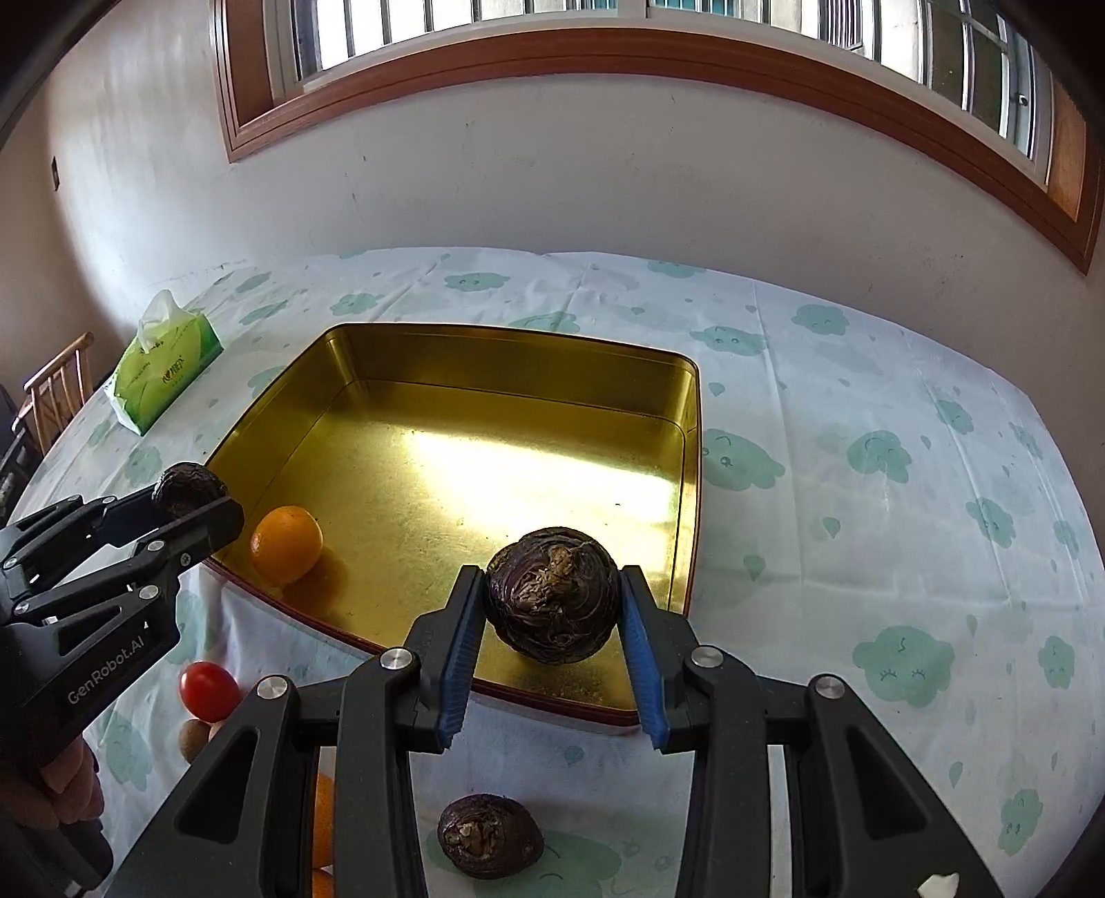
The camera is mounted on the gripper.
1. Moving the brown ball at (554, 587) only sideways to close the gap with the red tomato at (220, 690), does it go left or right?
left
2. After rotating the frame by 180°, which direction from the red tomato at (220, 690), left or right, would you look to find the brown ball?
left
